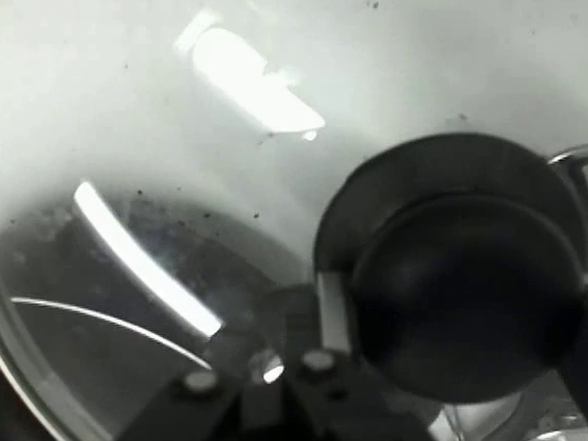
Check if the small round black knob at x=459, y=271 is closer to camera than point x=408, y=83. Yes.
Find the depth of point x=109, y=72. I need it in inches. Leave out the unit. 14.4
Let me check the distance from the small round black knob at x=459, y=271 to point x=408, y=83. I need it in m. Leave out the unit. 0.205
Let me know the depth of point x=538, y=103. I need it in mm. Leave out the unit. 334
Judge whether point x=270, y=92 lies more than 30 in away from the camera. No.
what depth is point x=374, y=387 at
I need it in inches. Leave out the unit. 4.7
